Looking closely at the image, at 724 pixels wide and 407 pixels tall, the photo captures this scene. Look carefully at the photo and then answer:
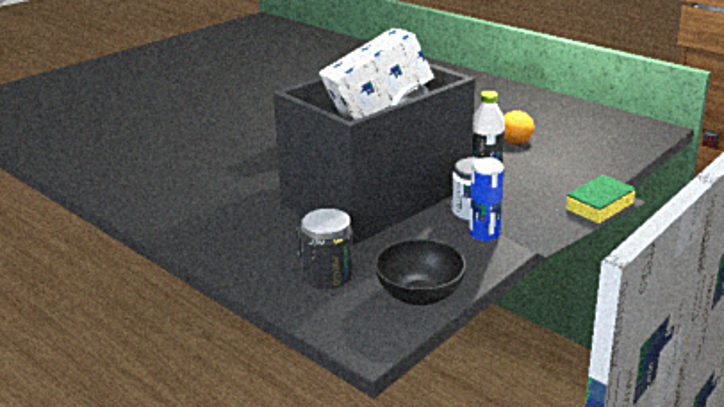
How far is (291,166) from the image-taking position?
1.45 m

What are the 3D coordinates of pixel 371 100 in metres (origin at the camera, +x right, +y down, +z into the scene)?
(0.017, -0.178, 1.420)

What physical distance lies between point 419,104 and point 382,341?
419 millimetres

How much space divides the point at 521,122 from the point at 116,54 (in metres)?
1.20

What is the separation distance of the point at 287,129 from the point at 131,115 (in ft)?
2.08

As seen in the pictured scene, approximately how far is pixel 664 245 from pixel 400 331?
0.47 metres

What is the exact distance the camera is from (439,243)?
1296 millimetres

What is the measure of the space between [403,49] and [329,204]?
0.978 feet

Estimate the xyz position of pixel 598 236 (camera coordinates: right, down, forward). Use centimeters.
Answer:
(59.6, 8.3, 206.1)

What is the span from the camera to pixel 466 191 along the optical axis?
1.42 m

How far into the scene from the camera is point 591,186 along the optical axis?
4.874ft

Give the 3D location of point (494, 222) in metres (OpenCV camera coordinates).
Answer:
(0.222, 0.031, 1.372)

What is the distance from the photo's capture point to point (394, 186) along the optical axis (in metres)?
1.41

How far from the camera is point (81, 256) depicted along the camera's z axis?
2.69 m

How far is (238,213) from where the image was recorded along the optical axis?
1499 mm

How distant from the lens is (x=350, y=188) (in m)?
1.34

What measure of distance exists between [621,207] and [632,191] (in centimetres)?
3.7

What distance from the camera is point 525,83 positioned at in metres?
2.03
